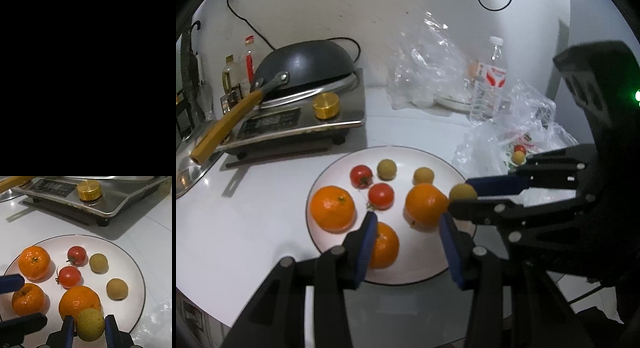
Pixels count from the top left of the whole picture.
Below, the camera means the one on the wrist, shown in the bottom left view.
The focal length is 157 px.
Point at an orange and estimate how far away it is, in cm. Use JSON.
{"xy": [78, 301], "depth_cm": 14.2}
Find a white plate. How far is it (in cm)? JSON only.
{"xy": [124, 264], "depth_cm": 20.3}
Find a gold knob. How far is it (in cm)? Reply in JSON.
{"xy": [88, 189], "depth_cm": 21.6}
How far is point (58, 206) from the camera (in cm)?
34.9
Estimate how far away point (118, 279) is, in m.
0.18
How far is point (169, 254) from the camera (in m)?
0.26
